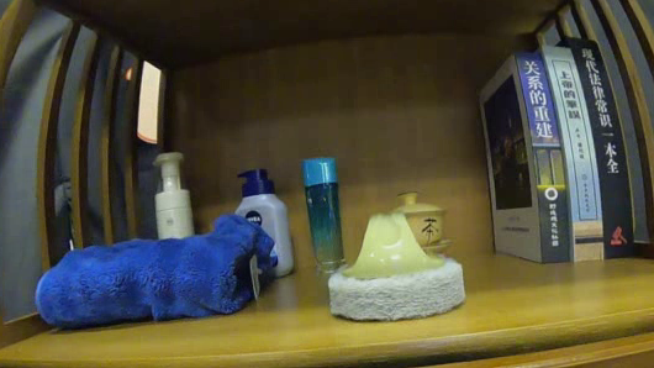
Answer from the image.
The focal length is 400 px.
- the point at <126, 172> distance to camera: 0.458 metres
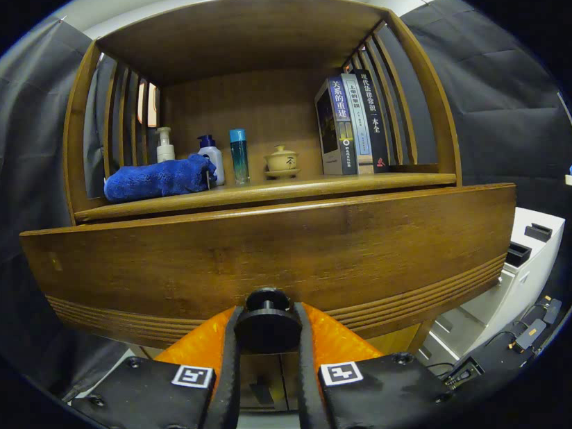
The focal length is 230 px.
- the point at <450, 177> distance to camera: 0.257 metres
